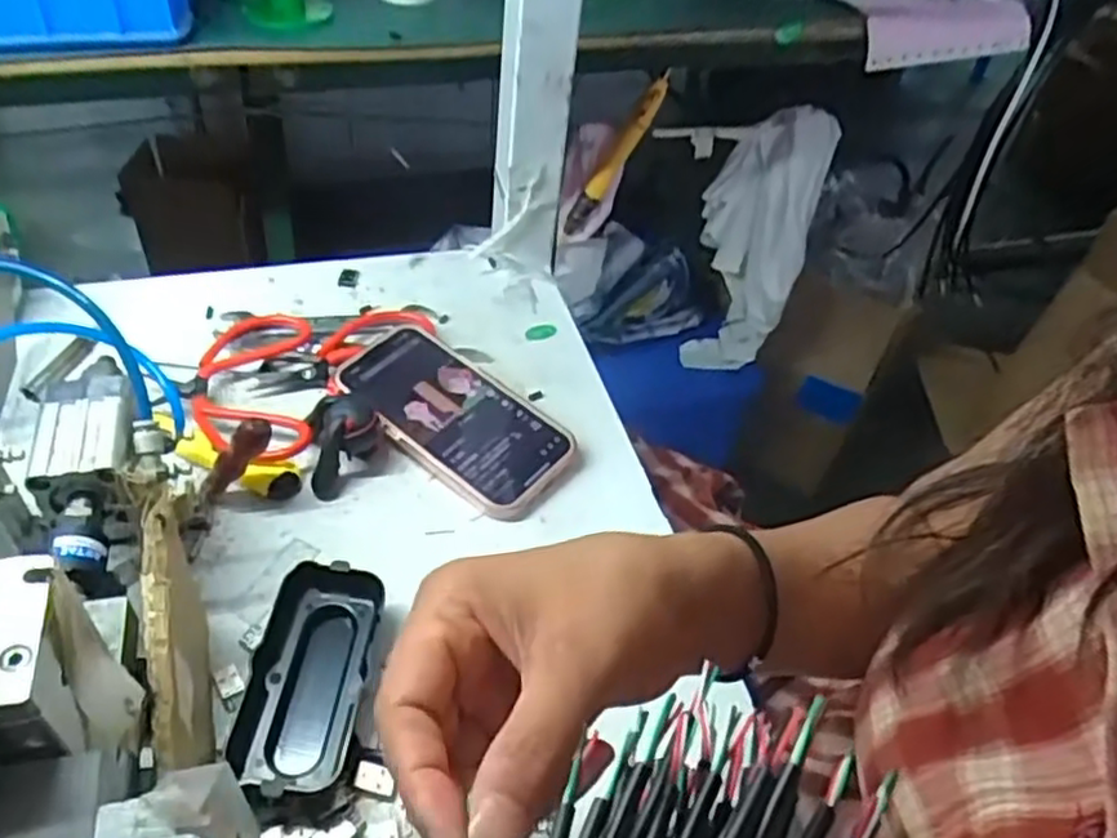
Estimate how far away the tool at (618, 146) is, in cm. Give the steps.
Edge pixels: (670, 71), (566, 237)
Actual size across the line of sight ≈ 21.1 cm
Size in pixels = √((670 − 566)² + (237 − 71)²) = 196 px
Focal length ≈ 800 px
Distance = focal length × actual size ÷ size in pixels = 800 × 21.1 ÷ 196 = 86.1 cm
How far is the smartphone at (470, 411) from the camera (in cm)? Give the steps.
Edge pixels: (365, 347), (548, 488)
Actual size across the line of sight ≈ 14.5 cm
Size in pixels = √((548 − 365)² + (488 − 347)²) = 231 px
Distance = focal length × actual size ÷ size in pixels = 800 × 14.5 ÷ 231 = 50.2 cm
